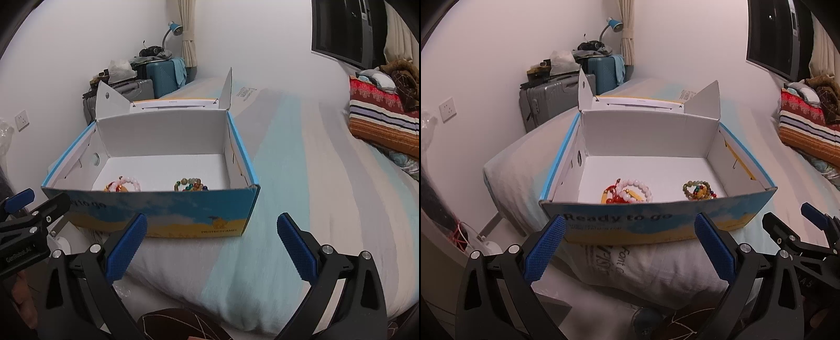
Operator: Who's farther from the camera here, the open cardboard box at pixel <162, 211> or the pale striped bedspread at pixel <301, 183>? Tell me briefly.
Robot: It would be the pale striped bedspread.
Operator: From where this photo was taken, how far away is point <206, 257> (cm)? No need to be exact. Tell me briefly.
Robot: That's 22 cm.
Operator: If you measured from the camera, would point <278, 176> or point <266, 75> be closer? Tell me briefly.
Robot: Point <278, 176> is closer.
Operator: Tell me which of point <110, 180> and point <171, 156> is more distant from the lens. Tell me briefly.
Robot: My answer is point <171, 156>.
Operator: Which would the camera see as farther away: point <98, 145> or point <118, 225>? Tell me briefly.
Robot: Point <98, 145> is the farther one.
